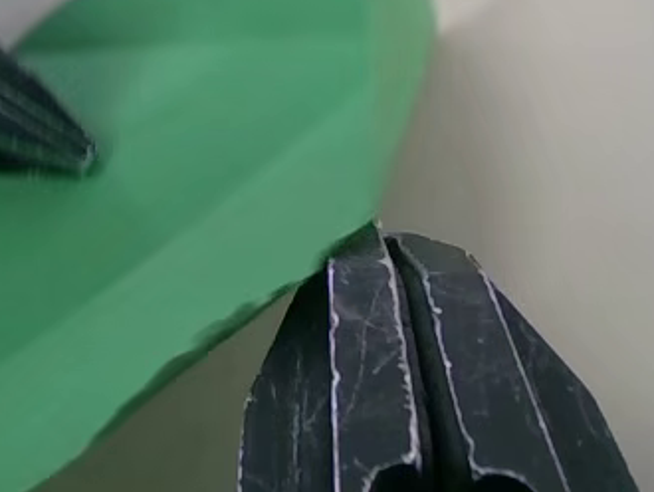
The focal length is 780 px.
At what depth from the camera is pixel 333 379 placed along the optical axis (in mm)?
64

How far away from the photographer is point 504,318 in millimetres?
71

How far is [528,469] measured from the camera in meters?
0.060

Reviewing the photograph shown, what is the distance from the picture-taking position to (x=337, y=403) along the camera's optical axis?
0.063 meters

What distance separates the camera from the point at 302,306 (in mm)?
75

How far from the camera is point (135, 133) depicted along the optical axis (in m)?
0.165

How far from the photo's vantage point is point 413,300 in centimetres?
7.4

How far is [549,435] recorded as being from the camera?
6.2 centimetres

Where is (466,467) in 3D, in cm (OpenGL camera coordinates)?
(1.1, -1.6, -6.0)

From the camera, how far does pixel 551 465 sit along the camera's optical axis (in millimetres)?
61

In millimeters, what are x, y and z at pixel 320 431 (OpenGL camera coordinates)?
(0, -14, -62)
